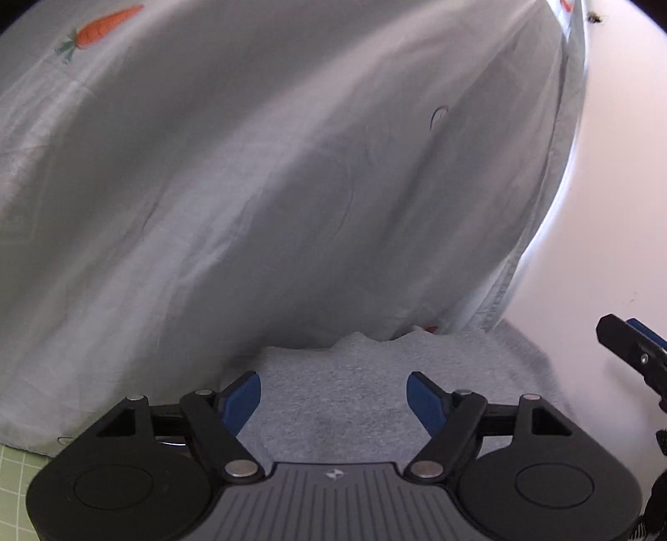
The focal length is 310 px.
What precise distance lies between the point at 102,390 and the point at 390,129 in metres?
0.344

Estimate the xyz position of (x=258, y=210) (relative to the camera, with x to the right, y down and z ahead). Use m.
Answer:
(-0.054, -0.044, 0.222)

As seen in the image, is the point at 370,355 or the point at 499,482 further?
the point at 370,355

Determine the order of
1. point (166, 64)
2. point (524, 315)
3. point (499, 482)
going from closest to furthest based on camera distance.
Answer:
point (499, 482)
point (166, 64)
point (524, 315)

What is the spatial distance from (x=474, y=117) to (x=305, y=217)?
18.4cm

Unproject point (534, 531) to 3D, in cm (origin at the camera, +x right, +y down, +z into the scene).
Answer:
(3.5, 4.4, 3.1)

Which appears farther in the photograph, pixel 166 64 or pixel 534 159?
pixel 534 159

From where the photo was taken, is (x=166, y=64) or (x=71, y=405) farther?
(x=71, y=405)

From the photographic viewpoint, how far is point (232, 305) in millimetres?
232

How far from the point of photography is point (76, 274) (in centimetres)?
20.2

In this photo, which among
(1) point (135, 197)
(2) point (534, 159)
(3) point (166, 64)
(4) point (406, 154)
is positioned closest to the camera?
(3) point (166, 64)

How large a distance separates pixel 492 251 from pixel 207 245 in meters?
0.298

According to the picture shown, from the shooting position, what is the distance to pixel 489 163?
27.5 cm

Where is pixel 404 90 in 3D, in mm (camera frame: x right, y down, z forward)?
(56, -145, 218)

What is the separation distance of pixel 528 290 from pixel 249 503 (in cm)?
39.0

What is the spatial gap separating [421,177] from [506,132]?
118mm

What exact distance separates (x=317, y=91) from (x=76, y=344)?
0.987 feet

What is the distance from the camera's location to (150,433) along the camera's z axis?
0.208 ft

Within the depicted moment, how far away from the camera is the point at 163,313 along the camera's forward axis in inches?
8.89

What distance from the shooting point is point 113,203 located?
0.193 meters

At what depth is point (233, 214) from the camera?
0.220 meters

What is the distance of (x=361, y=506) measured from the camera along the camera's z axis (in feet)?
0.148

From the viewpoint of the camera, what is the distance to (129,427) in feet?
0.239
